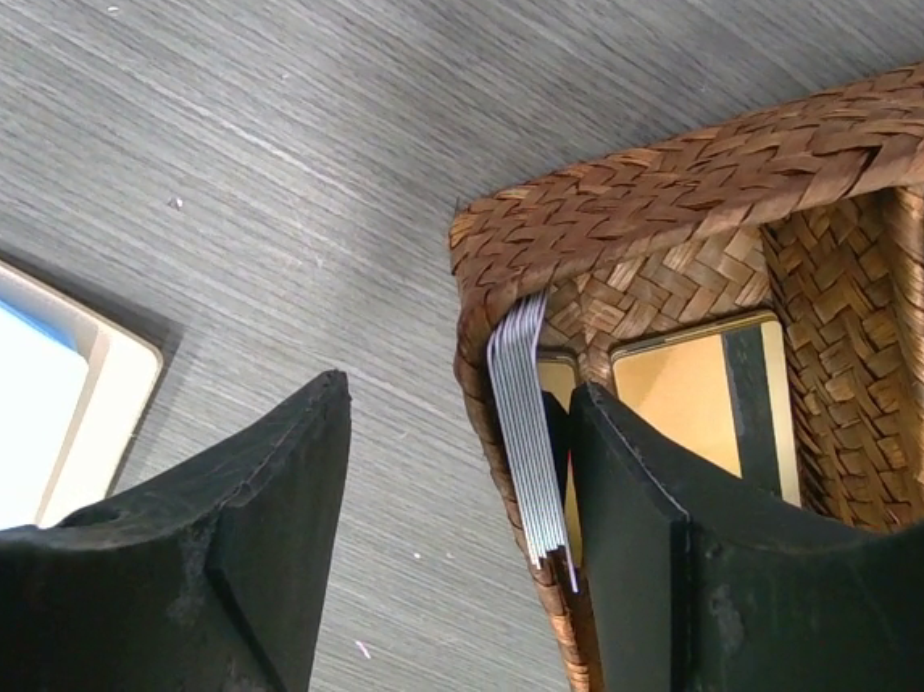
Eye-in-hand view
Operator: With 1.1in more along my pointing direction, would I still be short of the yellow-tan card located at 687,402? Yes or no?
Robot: yes
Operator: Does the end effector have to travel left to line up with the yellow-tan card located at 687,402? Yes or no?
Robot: no
